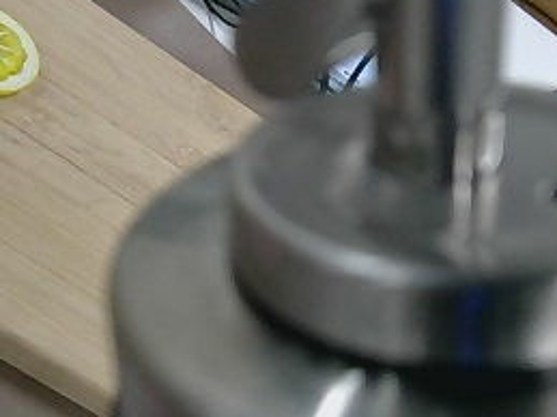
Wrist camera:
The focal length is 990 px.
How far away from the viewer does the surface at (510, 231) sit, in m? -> 0.150
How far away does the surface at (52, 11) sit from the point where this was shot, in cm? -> 55.7
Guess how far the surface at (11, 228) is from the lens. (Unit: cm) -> 44.5
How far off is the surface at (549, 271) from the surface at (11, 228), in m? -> 0.341
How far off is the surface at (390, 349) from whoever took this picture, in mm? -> 145
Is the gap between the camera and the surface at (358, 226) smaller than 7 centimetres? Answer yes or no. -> No
